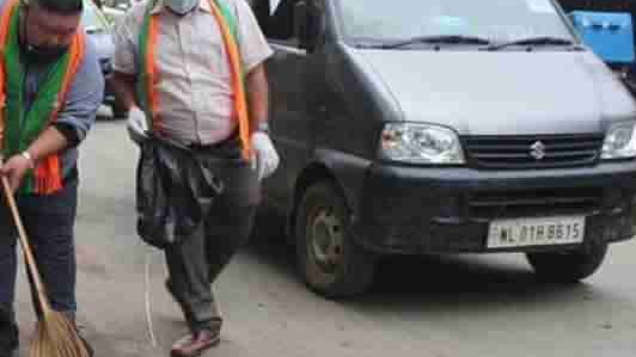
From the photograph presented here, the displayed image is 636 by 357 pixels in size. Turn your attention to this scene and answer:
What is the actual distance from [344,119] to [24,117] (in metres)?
1.96

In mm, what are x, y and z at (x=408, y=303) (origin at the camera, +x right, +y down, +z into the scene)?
(450, 634, 6860)

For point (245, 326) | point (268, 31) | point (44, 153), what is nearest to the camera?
point (44, 153)

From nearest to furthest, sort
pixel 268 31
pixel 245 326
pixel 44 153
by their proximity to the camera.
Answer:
pixel 44 153 < pixel 245 326 < pixel 268 31

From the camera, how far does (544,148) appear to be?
6531mm

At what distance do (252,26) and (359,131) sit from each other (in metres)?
0.97

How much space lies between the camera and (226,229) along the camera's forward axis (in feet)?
19.6

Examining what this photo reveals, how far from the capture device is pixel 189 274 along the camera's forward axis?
5888 millimetres

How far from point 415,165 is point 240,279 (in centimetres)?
143

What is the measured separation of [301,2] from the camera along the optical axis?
23.8ft

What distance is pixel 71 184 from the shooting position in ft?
18.0

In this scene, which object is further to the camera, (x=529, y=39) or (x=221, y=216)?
(x=529, y=39)

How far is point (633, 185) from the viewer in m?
6.86

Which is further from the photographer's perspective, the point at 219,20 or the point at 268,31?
the point at 268,31

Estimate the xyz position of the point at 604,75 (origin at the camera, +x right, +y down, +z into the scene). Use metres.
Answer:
(1.48, -0.54, 7.17)

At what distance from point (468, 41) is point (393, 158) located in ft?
3.32

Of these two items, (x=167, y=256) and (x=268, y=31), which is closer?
(x=167, y=256)

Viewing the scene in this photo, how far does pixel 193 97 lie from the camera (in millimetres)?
5746

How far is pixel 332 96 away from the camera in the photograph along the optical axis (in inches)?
269

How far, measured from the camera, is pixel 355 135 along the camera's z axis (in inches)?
261

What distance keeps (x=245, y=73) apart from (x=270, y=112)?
5.61 ft

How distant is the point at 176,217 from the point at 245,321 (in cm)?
85

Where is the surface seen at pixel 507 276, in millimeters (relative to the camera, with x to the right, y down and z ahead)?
(1043, 544, 7609)
